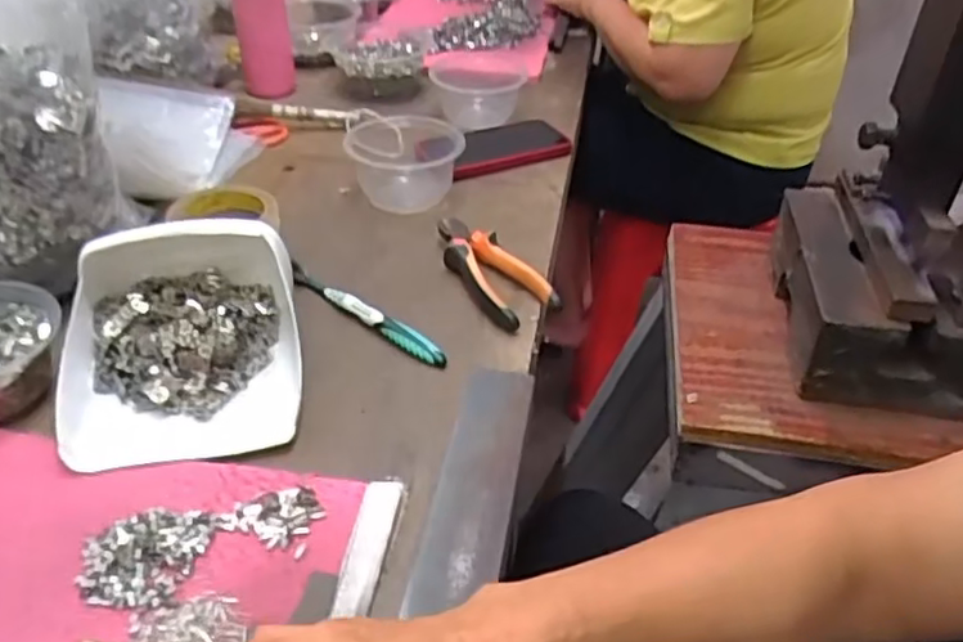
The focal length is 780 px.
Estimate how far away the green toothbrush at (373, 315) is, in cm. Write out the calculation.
Opposite edges: (291, 267), (446, 364)
Real span across the view ≈ 14.7 cm
Apparent span = sqrt((446 - 291)^2 + (364 - 267)^2) = 183 px
Distance from the camera = focal length * real span / apparent span = 780 * 14.7 / 183 = 62.7 cm
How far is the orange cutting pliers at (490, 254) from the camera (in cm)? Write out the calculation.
Opposite edges: (454, 218), (547, 311)
Real span across the view ≈ 11.4 cm
Apparent span = sqrt((547 - 454)^2 + (311 - 218)^2) = 132 px
Distance from the camera = focal length * real span / apparent span = 780 * 11.4 / 132 = 67.4 cm
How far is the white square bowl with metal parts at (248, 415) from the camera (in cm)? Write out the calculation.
Opposite edges: (177, 221), (177, 462)
Real span across the view ≈ 16.7 cm
Apparent span = 462 - 221 = 241 px
Distance from the camera = focal length * real span / apparent span = 780 * 16.7 / 241 = 54.0 cm
